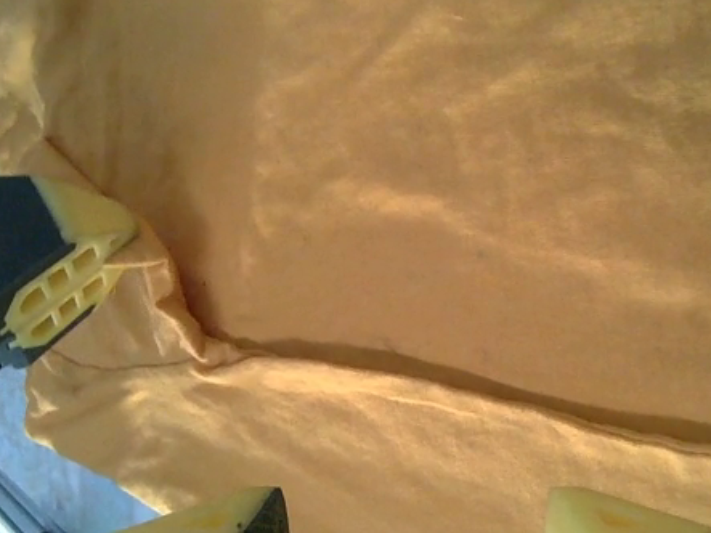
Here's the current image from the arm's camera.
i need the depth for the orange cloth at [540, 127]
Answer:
16.3 cm.
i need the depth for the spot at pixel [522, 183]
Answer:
16.9 cm.
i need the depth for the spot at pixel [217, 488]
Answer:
31.3 cm.
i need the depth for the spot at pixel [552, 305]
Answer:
16.8 cm.
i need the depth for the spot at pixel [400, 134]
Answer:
19.6 cm.
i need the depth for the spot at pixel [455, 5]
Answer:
17.6 cm.
